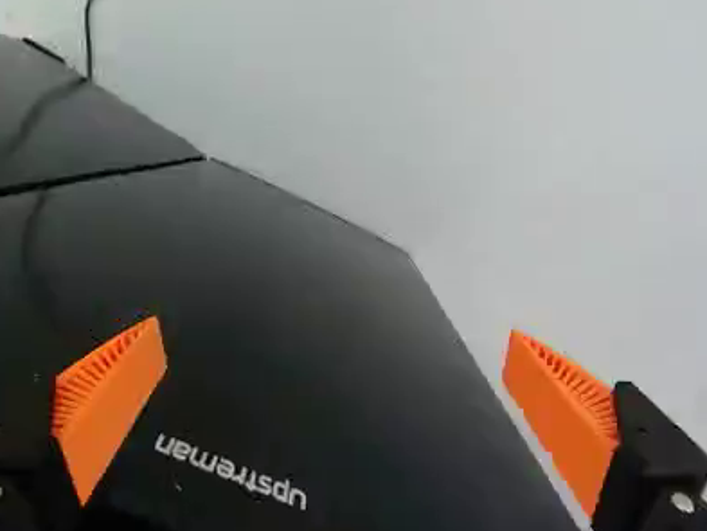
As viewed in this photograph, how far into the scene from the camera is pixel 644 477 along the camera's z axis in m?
0.115

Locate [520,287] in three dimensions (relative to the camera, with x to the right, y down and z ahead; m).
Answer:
(0.367, 0.047, 0.970)

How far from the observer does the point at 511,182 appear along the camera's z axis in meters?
0.912

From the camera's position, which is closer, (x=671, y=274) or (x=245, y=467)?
(x=245, y=467)

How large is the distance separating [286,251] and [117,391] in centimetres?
38.7

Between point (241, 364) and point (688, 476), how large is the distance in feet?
0.710

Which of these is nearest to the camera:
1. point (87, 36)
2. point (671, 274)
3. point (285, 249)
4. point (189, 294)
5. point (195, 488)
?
point (195, 488)

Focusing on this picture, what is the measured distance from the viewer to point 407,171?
2.940 ft

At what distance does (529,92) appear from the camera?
0.867 metres

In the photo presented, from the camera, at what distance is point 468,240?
36.95 inches

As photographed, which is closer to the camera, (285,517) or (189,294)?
(285,517)

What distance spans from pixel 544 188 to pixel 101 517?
37.15 inches

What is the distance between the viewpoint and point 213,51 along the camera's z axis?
2.688 feet

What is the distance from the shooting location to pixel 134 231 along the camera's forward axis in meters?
0.366

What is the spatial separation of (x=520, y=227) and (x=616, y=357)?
38.9cm

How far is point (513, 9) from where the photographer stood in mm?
825

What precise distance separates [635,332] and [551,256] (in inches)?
10.85

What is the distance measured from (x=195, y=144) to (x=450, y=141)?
1.726 ft

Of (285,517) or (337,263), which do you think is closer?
(285,517)

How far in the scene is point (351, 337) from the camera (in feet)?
1.271

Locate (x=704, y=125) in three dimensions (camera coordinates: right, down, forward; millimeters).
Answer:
(730, -293, 900)

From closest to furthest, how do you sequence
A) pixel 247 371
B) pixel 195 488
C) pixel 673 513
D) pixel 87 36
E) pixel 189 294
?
pixel 673 513 < pixel 195 488 < pixel 247 371 < pixel 189 294 < pixel 87 36

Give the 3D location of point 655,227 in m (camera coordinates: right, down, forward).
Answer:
(0.654, -0.082, 0.952)
